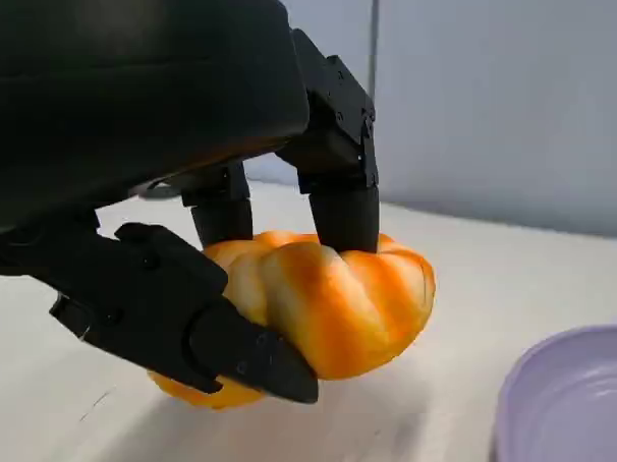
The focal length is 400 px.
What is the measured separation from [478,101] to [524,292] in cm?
19.1

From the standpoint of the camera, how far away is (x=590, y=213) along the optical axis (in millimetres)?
372

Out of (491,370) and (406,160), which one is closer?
(491,370)

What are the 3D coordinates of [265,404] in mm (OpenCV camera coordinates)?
(-20, 83, 189)

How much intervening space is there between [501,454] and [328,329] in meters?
0.089

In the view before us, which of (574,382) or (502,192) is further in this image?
(502,192)

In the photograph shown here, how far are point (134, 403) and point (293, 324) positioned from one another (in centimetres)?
12.2

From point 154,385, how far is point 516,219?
363mm

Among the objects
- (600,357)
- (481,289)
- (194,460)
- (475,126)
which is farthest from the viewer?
(475,126)

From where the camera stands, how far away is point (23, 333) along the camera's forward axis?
236mm

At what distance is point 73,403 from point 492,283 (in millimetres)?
268

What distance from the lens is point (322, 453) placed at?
6.49 inches

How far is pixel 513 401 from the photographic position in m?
0.165

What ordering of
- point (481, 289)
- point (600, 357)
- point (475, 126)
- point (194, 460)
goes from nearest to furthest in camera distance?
point (194, 460)
point (600, 357)
point (481, 289)
point (475, 126)

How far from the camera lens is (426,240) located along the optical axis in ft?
1.170

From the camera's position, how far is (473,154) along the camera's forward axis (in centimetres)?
39.3

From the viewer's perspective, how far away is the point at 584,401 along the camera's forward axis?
181 millimetres

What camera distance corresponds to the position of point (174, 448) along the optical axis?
16.8 cm

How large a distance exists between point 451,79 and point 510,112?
62mm

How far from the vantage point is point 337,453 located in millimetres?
165

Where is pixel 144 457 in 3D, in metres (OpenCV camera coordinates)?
(-0.068, 0.094, 0.164)

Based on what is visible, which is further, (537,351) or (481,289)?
(481,289)

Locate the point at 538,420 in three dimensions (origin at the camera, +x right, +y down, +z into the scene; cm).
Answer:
(10.0, 8.3, 17.0)
